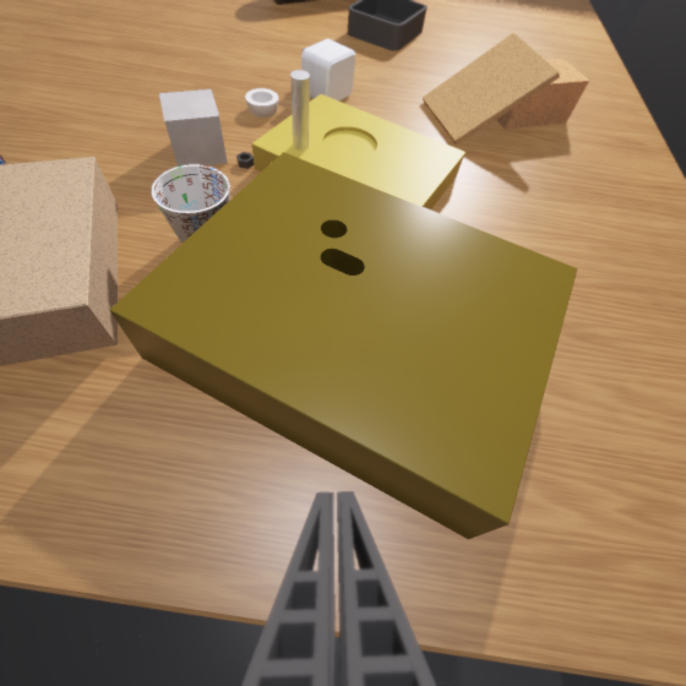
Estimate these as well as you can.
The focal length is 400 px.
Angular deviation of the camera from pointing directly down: 33 deg
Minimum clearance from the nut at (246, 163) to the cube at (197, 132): 0.8 cm
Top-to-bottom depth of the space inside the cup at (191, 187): 4.2 cm
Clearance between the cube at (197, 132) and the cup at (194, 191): 6.4 cm
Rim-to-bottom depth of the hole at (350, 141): 0.4 cm
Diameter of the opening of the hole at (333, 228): 1.6 cm
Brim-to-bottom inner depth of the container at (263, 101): 1.0 cm
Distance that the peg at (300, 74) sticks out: 5.2 cm
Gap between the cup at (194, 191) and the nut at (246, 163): 7.0 cm
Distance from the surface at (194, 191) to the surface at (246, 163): 7.5 cm
